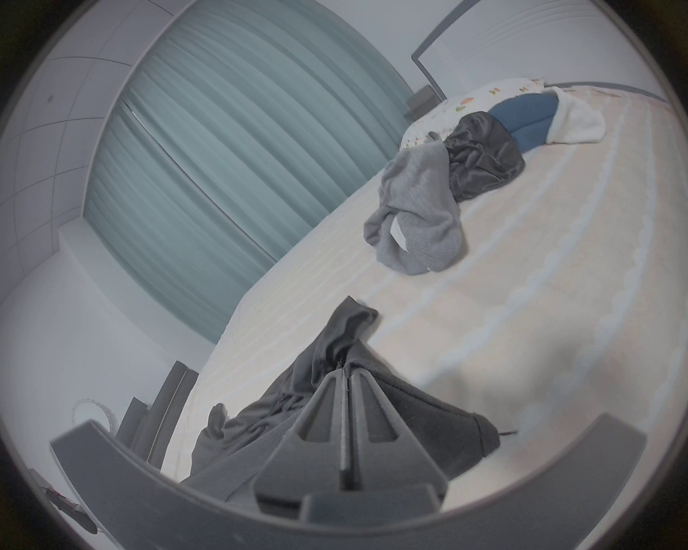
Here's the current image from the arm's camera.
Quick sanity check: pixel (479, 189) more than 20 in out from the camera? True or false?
False
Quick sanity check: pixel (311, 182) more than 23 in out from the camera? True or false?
True
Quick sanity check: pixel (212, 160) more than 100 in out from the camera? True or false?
False
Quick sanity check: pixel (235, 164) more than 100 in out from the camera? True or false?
False
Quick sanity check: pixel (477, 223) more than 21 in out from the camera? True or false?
False
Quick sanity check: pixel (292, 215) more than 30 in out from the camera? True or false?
True
